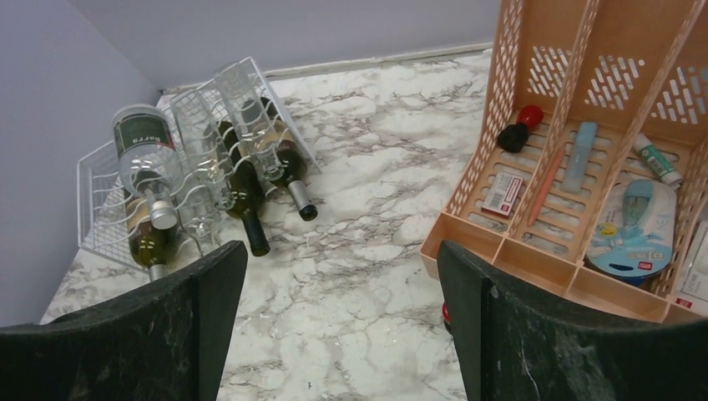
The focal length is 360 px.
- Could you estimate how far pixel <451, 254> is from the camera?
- 13.2 centimetres
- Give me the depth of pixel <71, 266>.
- 74.4 centimetres
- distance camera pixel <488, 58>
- 68.6 centimetres
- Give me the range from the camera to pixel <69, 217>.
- 78.4 centimetres
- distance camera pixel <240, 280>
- 14.1 centimetres
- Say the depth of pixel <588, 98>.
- 50.6 centimetres
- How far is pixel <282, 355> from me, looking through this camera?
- 52.3 centimetres
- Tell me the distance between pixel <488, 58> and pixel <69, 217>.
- 93.5 centimetres
